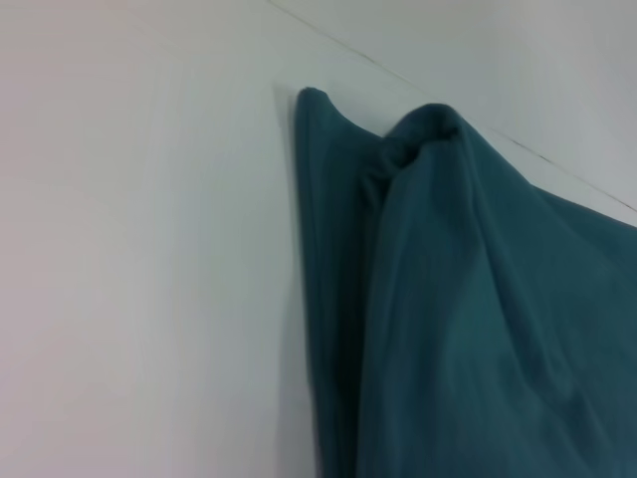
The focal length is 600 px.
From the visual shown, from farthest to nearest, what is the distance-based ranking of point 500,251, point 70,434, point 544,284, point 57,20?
1. point 544,284
2. point 500,251
3. point 57,20
4. point 70,434

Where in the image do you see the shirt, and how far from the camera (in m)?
(478, 298), 0.283 m

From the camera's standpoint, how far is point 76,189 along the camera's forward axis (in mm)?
210

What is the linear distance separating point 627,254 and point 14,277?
1.383 ft

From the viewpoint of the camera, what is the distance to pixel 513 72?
0.508m

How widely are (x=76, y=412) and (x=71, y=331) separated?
0.025m

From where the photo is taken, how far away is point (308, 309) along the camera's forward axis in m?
0.246

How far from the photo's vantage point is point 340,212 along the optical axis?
0.280 metres

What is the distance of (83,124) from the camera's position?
0.225 m

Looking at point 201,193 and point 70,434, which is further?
point 201,193

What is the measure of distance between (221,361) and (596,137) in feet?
1.535

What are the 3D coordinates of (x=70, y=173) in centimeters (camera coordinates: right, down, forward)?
(-8.4, -2.4, 21.1)

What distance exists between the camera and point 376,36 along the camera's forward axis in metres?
0.396

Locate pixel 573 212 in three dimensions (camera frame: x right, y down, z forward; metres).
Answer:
(0.184, -0.021, 0.430)

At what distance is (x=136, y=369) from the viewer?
191mm

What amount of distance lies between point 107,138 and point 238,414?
0.368 ft

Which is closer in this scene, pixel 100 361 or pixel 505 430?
pixel 100 361

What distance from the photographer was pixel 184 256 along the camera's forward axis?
0.223m
